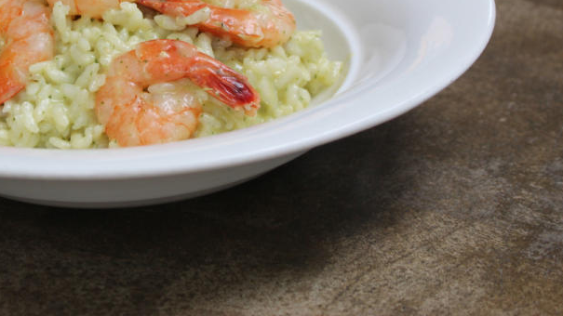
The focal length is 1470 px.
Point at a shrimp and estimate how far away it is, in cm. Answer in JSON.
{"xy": [167, 98], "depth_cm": 47.8}
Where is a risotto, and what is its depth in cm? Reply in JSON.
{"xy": [114, 36], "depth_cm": 50.4}
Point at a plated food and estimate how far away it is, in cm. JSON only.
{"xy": [121, 49], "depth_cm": 50.0}
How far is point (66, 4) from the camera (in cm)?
51.4
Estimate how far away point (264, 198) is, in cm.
49.9
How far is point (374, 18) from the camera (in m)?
0.535
